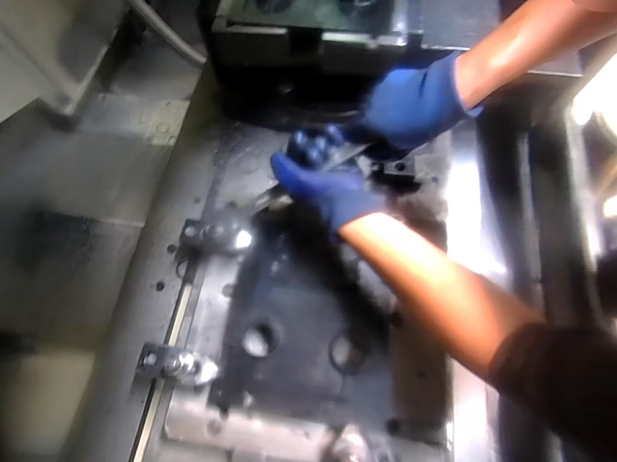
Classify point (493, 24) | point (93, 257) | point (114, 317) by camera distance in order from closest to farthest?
point (493, 24)
point (114, 317)
point (93, 257)

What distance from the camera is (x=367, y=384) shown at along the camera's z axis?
421 millimetres

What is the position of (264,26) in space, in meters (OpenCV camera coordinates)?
(-0.055, -0.258, 0.420)

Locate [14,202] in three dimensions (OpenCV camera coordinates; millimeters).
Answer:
(-845, -83, 958)

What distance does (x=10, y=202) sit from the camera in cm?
94.9

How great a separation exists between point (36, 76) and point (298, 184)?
1147 mm

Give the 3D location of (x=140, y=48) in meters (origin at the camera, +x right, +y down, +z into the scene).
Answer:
(-0.708, -0.769, 1.398)

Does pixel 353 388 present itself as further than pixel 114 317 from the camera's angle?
No

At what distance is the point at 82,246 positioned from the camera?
85.0cm

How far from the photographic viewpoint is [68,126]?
1.110m

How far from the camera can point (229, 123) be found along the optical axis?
2.048 feet

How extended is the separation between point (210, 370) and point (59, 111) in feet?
3.748

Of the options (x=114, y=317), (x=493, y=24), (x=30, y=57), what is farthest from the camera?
(x=30, y=57)

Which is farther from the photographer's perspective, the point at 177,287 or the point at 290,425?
the point at 177,287

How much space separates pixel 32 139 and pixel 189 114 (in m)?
0.742

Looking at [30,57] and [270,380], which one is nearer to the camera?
[270,380]

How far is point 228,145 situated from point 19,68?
88.1 centimetres

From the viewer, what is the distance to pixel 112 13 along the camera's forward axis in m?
1.262

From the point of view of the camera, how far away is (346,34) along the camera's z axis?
1.344ft

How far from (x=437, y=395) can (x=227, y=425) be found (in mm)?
269

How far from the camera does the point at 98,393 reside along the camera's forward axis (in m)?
0.457

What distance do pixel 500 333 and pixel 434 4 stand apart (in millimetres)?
438

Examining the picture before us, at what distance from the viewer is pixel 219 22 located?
43.0 cm
